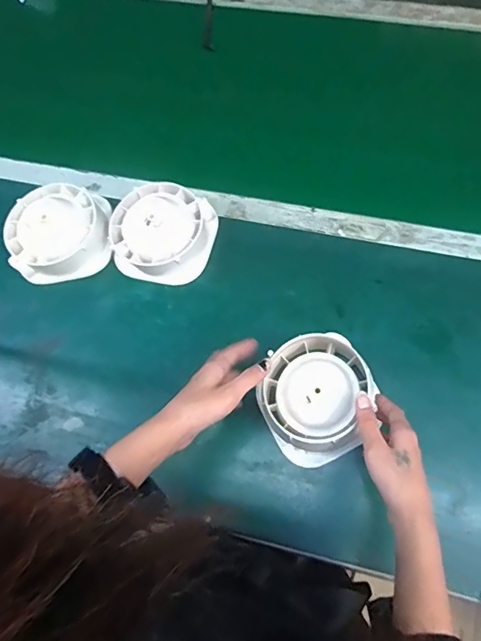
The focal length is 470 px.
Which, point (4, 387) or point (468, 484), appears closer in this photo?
point (468, 484)

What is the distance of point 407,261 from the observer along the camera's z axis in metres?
0.625

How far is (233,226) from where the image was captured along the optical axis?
27.09 inches

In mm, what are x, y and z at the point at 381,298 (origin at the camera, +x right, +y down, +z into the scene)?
(193, -30, 617)

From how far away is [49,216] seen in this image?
0.679m

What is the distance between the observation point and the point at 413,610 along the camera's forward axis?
1.201ft

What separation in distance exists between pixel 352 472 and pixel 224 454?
6.25 inches

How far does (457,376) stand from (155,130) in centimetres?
83.8

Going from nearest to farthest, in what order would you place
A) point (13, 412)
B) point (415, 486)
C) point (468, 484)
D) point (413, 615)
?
point (413, 615) → point (415, 486) → point (468, 484) → point (13, 412)

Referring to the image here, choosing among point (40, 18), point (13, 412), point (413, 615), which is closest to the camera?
point (413, 615)

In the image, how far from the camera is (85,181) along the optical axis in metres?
0.768

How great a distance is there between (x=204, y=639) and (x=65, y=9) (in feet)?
3.752

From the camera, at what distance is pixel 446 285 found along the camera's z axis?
0.596 meters

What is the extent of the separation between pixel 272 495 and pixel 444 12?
2.721ft

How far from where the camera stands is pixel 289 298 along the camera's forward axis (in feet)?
2.102

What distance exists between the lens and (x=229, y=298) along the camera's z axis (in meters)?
0.657

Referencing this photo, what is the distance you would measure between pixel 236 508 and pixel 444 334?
329mm

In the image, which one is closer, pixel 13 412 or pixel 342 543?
pixel 342 543

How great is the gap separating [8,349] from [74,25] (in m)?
0.723

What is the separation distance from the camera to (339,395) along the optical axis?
0.524m

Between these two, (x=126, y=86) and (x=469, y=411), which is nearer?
(x=469, y=411)

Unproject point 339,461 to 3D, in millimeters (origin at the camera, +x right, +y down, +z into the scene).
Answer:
(122, 166, 568)

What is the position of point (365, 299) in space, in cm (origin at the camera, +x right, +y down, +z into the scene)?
(17.2, -2.9, 62.3)
